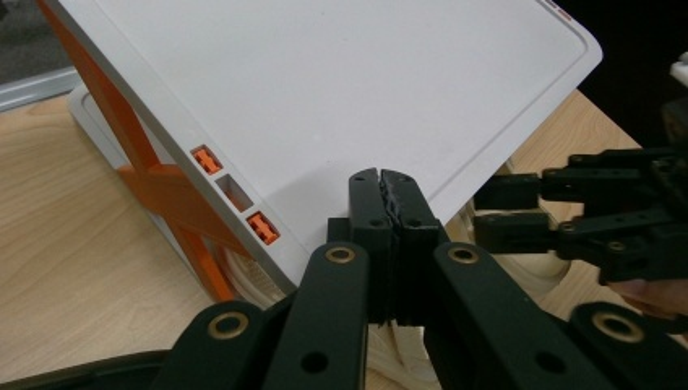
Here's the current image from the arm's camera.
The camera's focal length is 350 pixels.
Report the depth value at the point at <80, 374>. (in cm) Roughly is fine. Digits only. 18
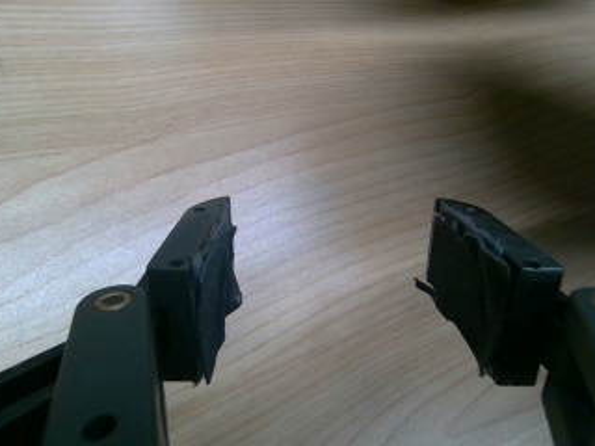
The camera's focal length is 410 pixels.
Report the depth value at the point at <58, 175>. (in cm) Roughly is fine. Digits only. 13
